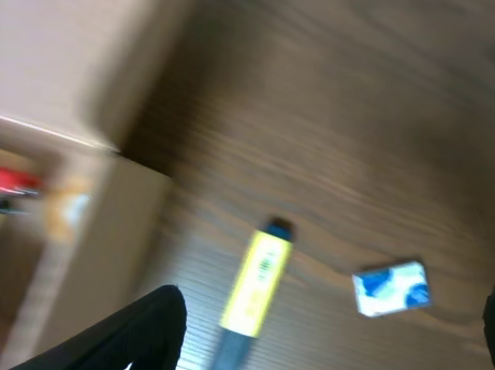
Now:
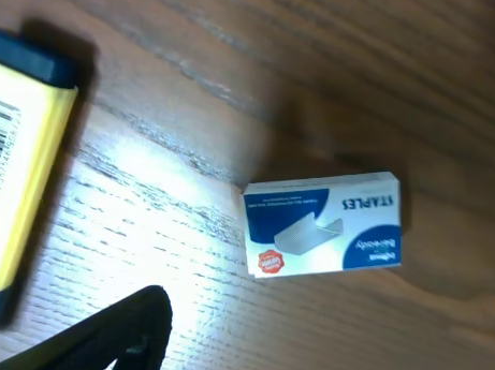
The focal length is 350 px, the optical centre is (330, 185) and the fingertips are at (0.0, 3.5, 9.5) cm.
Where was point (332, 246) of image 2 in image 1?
[398, 295]
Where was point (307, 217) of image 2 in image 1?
[385, 282]
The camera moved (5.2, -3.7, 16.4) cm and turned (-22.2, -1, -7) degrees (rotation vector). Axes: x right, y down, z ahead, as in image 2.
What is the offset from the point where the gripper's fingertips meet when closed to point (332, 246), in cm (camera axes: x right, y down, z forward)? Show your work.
In image 1: (398, 295)
Lens distortion: small
With the camera's turn undone = (398, 295) rotated by (22.2, 1, 7) degrees = (396, 164)
Disparity in y = 164 − 246 = -82 px
Pixels from centre = 164 − 185 = -21 px
Depth = (focal length × move down − pixels from centre × move ahead) / disparity = (350 × (-3.7) − (-21) × 16.4) / (-82) = (-1295 − (-344.4)) / (-82) = -950.6 / (-82) = 11.6 cm
Right of the camera = (x − centre x) × depth / focal length = (332 − 330) × 11.6 / 350 = 0.1 cm
Down from the camera = (y − centre y) × depth / focal length = (246 − 185) × 11.6 / 350 = 2.0 cm
Offset = (right, down, depth) − fingertips = (0.1, 2.0, 11.6) − (0.0, 3.5, 9.5) = (0.1, -1.5, 2.1) cm
Between the fingers? no
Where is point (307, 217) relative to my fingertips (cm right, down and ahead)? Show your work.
In image 1: (385, 282)
Lens distortion: small
With the camera's turn undone = (385, 282) rotated by (22.2, 1, 7) degrees = (386, 150)
Disparity in x = 386 − 307 = 79 px
Pixels from centre = 386 − 330 = 56 px
Depth = (focal length × move right − pixels from centre × move ahead) / disparity = (350 × 5.2 − 56 × 16.4) / 79 = (1820 − 918.4) / 79 = 901.6 / 79 = 11.4 cm
Right of the camera = (x − centre x) × depth / focal length = (307 − 330) × 11.4 / 350 = -0.7 cm
Down from the camera = (y − centre y) × depth / focal length = (217 − 185) × 11.4 / 350 = 1.0 cm
Offset = (right, down, depth) − fingertips = (-0.7, 1.0, 11.4) − (0.0, 3.5, 9.5) = (-0.7, -2.5, 1.9) cm
Between the fingers? no
